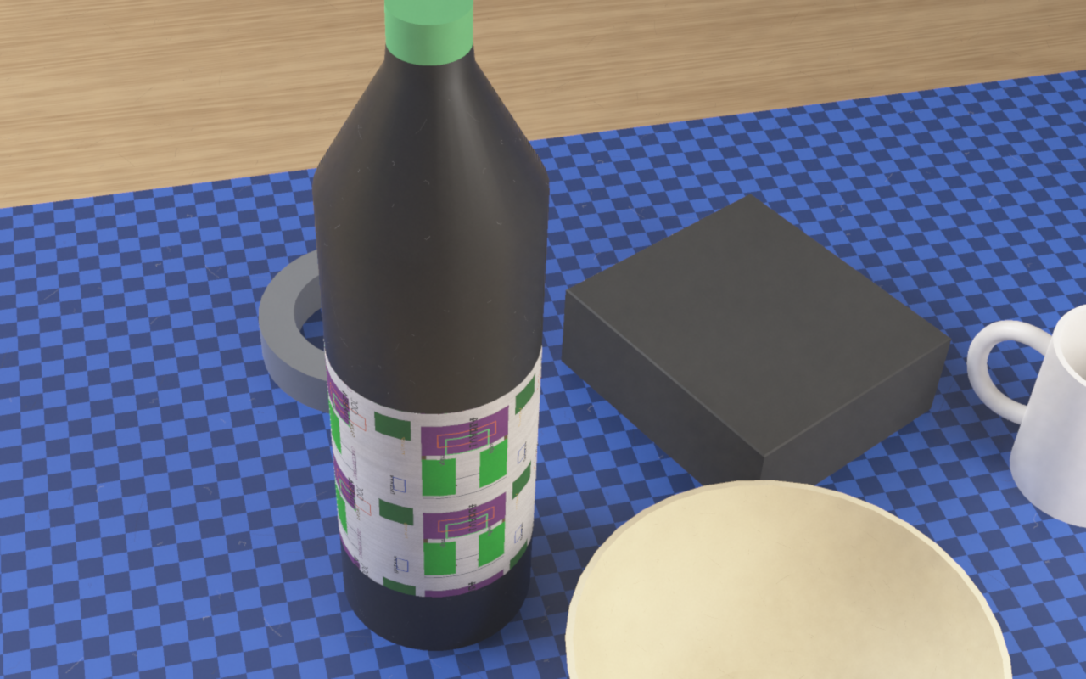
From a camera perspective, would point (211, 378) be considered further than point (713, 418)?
Yes

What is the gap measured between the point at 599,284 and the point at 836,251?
17.9cm

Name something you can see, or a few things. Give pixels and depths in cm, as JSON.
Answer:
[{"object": "bottle", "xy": [433, 336], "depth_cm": 59.0}, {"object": "box", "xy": [752, 350], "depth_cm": 79.9}]

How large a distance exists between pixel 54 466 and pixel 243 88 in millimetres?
1384

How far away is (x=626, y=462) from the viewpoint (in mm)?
813

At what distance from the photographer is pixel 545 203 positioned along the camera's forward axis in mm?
590

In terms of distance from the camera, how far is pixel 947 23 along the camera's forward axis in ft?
7.52

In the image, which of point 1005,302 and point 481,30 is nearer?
point 1005,302

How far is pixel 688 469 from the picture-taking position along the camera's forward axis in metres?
0.81

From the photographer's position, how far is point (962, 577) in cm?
67.7

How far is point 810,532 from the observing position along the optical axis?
720 millimetres

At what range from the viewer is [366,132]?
0.56 m

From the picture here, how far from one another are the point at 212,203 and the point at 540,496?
29.4 centimetres

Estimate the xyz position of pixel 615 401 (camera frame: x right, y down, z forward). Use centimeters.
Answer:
(3.8, 3.2, 83.5)

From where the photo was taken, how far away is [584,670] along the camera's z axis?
66.5 cm

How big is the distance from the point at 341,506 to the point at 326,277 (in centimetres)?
13.4

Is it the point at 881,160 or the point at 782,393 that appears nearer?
the point at 782,393

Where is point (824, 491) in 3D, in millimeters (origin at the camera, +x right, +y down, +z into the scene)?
(124, 67, 709)
